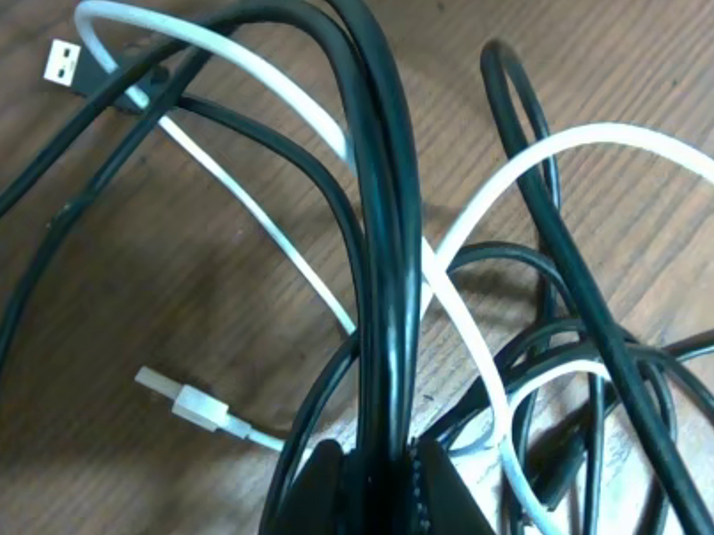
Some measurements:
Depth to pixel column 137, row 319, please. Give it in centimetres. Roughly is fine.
17
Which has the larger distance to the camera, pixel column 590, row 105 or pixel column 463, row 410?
pixel column 590, row 105
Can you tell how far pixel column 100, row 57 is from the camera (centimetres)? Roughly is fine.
17
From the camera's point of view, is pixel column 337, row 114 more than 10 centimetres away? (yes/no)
Yes.
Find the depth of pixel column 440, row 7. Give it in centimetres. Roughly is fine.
20
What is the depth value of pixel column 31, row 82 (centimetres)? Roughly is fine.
17
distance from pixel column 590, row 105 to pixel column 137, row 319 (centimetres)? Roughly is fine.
17
